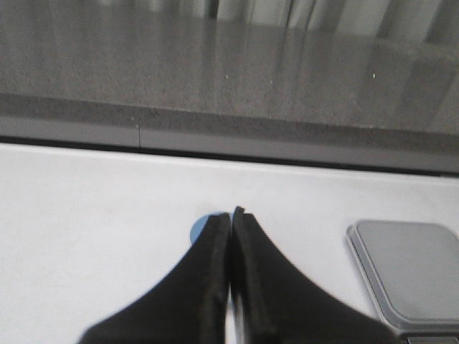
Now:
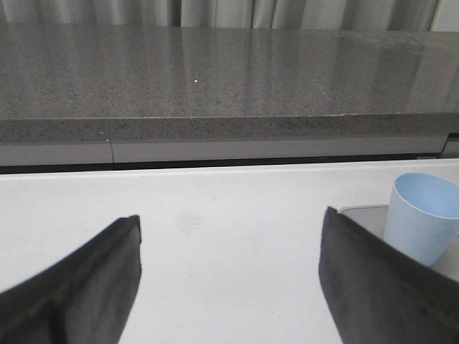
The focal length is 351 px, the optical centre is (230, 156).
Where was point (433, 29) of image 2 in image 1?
out of view
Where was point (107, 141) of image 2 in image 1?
[137, 127]
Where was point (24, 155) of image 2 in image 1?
[57, 132]
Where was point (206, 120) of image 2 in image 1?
[234, 117]
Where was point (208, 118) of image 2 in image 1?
[236, 115]
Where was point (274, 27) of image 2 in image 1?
[309, 28]
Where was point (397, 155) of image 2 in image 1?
[421, 172]
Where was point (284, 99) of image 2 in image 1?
[313, 104]
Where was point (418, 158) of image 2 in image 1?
[442, 176]
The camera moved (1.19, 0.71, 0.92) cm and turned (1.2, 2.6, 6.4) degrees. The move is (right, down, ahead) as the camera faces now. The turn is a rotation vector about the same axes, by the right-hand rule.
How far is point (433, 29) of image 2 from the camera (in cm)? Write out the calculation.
Match in image 1: out of view, so can't triangulate
Estimated depth ≈ 116.1 cm
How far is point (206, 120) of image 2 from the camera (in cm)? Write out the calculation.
Match in image 1: (234, 117)
Lens distortion: small
Without the rotation = (234, 117) rotated by (-1.2, -2.6, -6.4) degrees = (214, 125)
Parallax in x = 214 - 206 = 8 px, too small to triangulate
Estimated depth ≈ 54.3 cm
